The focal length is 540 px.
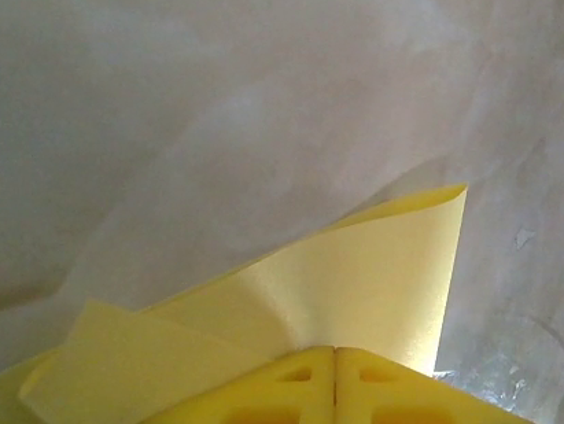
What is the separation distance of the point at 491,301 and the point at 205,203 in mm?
112

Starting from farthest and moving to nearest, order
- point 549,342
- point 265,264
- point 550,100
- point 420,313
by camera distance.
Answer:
point 549,342 → point 550,100 → point 420,313 → point 265,264

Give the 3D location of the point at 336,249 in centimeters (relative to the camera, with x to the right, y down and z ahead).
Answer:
(0.9, 0.6, 9.0)

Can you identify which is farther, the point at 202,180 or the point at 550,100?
the point at 550,100

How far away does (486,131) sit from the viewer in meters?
0.12

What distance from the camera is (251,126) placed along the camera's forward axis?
0.229 ft

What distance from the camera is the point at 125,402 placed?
0.224ft

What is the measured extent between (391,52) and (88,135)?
0.169 ft

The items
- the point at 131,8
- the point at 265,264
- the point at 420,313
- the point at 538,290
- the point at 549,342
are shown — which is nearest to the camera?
the point at 131,8

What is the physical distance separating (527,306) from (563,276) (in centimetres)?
3.5

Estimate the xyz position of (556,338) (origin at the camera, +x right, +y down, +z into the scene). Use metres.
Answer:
(0.115, 0.053, 0.219)

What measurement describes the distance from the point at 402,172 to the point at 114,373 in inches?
2.32

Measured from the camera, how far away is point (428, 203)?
0.11 meters

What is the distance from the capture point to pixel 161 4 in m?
0.06

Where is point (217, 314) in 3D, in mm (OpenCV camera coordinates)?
(-9, 14, 75)

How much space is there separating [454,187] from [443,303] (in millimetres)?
29

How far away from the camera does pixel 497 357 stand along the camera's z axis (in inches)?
6.63

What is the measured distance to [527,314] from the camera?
0.18 m

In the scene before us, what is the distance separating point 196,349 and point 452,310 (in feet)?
0.26

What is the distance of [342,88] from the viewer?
80 mm

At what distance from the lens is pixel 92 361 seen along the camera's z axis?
6.3cm

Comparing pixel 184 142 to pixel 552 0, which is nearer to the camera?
pixel 184 142

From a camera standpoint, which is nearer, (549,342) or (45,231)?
(45,231)
